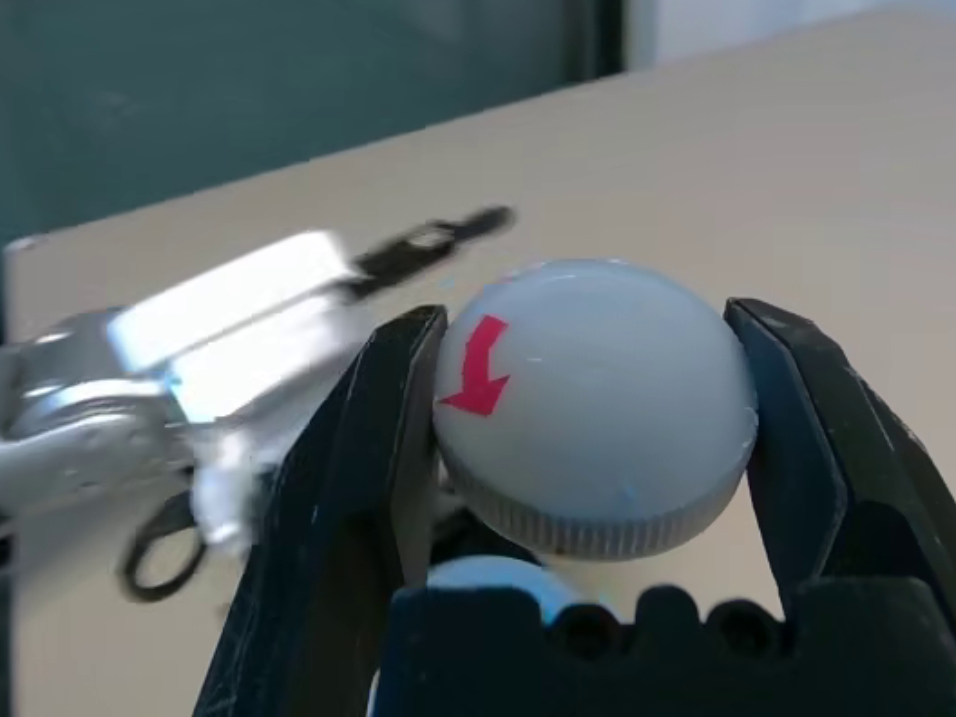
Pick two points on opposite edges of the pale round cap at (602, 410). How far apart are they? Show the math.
Actual span ~ 5.0 cm
Edges: (433, 410), (755, 410)
Apparent span = 755 - 433 = 322 px
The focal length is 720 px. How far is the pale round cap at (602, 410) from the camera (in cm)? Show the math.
Distance from the camera = focal length * actual span / apparent span = 720 * 5.0 / 322 = 11.2 cm
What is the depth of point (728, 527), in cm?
38.2
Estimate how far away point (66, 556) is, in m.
0.388
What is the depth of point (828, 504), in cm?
8.3
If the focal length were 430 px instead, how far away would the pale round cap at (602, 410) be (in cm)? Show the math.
Distance from the camera = focal length * actual span / apparent span = 430 * 5.0 / 322 = 6.7 cm
